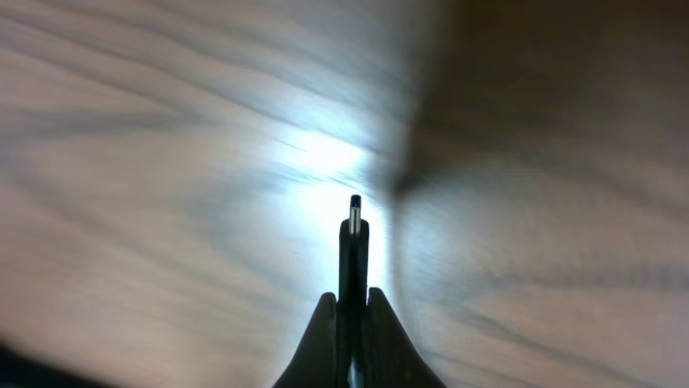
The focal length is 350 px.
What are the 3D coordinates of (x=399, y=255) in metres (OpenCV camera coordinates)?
(0.021, 0.022, 0.122)

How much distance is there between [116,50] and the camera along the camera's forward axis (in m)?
0.109

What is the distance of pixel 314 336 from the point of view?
0.239 feet

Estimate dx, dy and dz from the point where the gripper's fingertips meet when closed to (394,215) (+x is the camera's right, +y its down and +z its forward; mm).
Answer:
(18, -27, 20)

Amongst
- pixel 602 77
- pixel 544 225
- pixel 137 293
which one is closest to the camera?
pixel 602 77

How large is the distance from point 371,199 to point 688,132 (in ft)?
0.271

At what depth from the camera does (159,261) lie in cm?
15.2

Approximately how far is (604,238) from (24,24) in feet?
0.634

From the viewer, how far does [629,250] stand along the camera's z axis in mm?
103

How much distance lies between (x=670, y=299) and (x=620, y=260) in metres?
0.021

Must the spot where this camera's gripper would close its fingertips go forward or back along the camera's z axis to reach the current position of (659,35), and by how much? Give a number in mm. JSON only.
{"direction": "back", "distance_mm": 17}

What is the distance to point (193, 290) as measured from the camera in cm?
15.6

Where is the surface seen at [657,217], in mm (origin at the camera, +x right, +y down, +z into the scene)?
(88, 7, 97)

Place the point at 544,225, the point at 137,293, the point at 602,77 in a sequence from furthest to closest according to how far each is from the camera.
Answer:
the point at 137,293, the point at 544,225, the point at 602,77

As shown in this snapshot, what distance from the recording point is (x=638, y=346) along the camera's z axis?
0.386 ft

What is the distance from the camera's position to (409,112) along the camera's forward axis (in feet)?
0.323

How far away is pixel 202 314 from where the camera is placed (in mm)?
163

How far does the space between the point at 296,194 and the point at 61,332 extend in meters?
0.186

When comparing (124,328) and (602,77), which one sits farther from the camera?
(124,328)

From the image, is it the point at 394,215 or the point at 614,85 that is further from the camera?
the point at 394,215

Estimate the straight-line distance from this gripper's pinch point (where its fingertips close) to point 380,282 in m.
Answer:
0.038

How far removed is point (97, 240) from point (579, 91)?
0.188 meters

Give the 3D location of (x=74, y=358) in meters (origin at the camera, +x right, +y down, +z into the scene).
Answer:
(-0.163, 0.102, 0.212)

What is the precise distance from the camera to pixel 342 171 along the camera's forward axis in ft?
0.367

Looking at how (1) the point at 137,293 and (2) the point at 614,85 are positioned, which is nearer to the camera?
(2) the point at 614,85

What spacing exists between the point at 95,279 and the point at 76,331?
5.4 cm

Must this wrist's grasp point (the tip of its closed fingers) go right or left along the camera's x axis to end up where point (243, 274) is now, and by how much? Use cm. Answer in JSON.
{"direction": "left", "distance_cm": 4.0}
